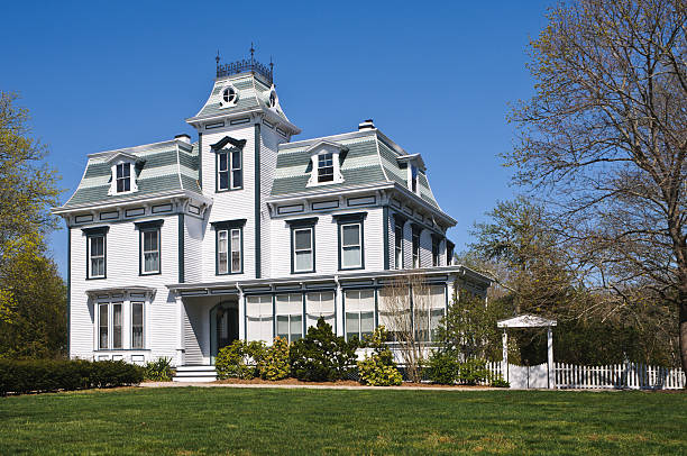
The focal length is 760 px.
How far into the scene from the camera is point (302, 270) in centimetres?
3014

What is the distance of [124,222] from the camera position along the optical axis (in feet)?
105

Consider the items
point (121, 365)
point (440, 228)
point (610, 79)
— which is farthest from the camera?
point (440, 228)

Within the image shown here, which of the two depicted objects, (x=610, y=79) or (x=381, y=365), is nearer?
(x=610, y=79)

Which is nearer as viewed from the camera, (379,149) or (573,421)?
(573,421)

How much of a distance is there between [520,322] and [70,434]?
15421 mm

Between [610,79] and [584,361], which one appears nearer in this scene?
[610,79]

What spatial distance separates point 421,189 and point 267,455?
81.4 ft

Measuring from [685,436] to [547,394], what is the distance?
7800 millimetres

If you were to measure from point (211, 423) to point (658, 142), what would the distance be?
14783 mm

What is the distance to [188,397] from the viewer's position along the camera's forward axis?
60.5ft

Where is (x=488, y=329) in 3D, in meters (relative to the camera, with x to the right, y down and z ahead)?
(4.63, 3.23, 24.16)

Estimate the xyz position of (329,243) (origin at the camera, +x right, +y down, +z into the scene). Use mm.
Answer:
(-548, 592, 29641)

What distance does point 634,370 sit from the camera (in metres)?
23.7

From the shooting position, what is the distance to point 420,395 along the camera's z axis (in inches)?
725

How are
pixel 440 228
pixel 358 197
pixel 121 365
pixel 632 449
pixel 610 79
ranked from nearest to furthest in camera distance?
pixel 632 449
pixel 610 79
pixel 121 365
pixel 358 197
pixel 440 228

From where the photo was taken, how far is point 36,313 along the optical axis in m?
37.0

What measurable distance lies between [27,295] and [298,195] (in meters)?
15.3

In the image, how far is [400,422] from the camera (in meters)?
12.3

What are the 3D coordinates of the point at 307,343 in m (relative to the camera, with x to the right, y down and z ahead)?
(-1.25, 3.95, 26.03)

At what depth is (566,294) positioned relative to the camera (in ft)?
67.4

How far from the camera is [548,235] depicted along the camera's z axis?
20.5 metres

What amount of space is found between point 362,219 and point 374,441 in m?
19.2
